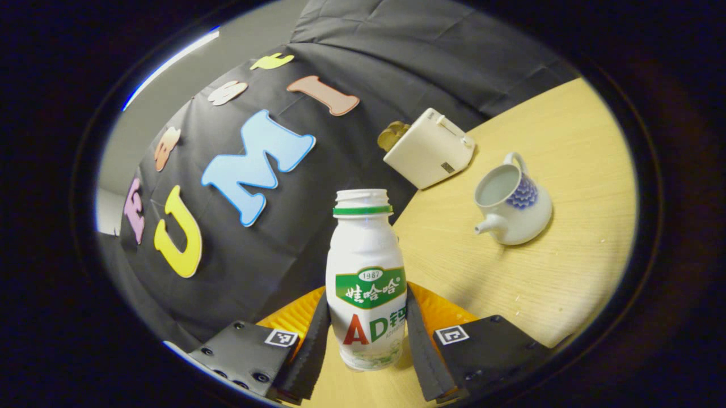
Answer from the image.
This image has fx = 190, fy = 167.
Operator: Which is at a greater distance from the camera, the spot at (289,233) or the spot at (373,220)?
Robot: the spot at (289,233)
Operator: Work out how far the spot at (309,152) is from the camera's viewpoint.
Robot: 555 millimeters
Operator: As seen in the photo, which lies farther from the camera: the spot at (294,230) or the spot at (388,251)?
Robot: the spot at (294,230)
